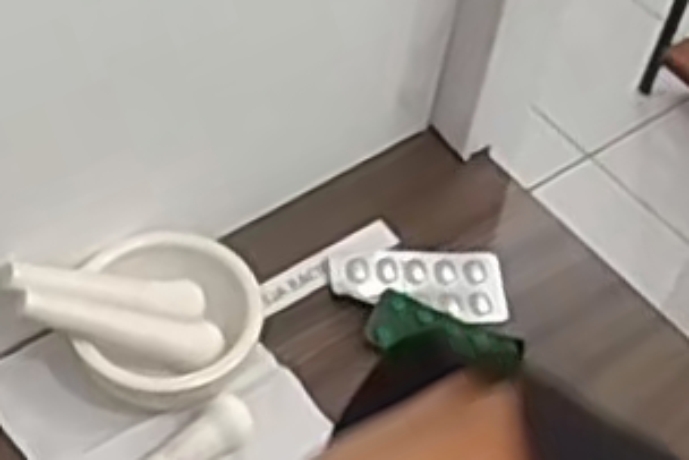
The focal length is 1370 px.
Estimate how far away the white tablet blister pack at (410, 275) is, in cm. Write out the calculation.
Endpoints: (329, 284), (505, 288)
Physical size ≈ 9.9 cm
Size in the image = √((505 − 329)² + (288 − 284)²) = 176 px
Depth = focal length × physical size ÷ size in the image = 1370 × 9.9 ÷ 176 = 77.1 cm
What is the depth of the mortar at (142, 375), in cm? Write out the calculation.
Endpoints: (70, 338), (259, 337)
Physical size ≈ 9.8 cm
Size in the image = √((259 − 70)² + (338 − 337)²) = 189 px
Depth = focal length × physical size ÷ size in the image = 1370 × 9.8 ÷ 189 = 71.0 cm
